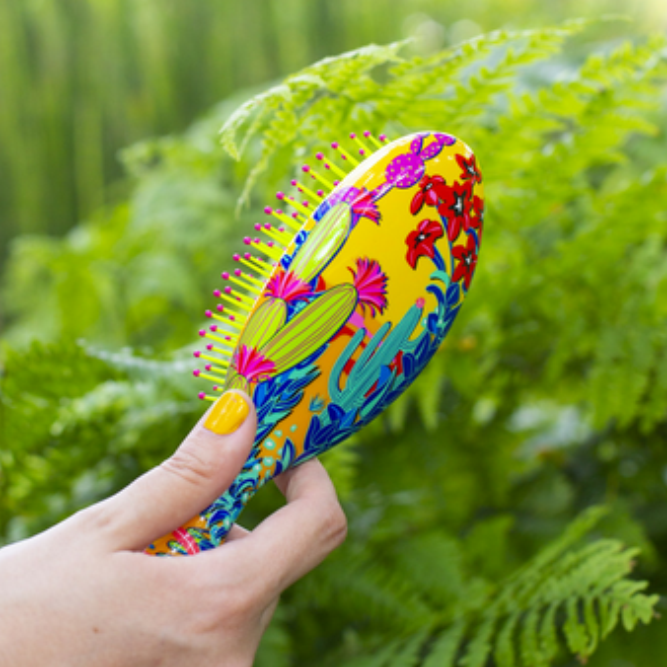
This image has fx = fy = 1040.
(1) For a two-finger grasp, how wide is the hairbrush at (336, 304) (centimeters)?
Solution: 7.2 centimeters
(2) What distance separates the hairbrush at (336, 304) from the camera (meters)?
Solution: 0.340 meters or so.
